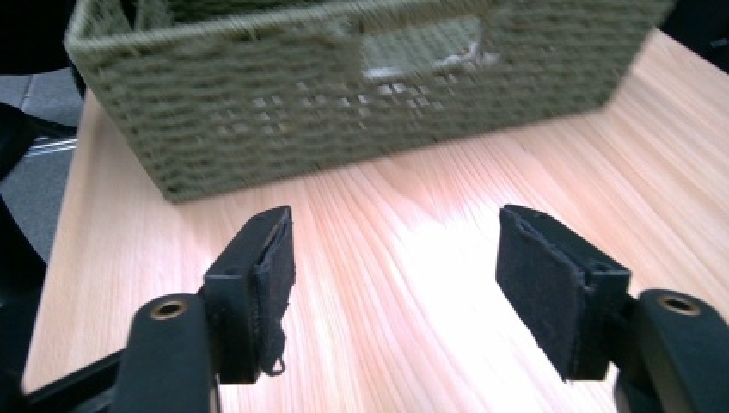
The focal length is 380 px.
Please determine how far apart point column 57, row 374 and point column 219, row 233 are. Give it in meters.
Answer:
I'd say 0.114 metres.
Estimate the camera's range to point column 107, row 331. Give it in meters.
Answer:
The camera is 0.217 metres from point column 107, row 331.
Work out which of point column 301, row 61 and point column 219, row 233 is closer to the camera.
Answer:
Point column 301, row 61 is closer.
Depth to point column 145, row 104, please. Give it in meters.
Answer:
Roughly 0.213 metres.
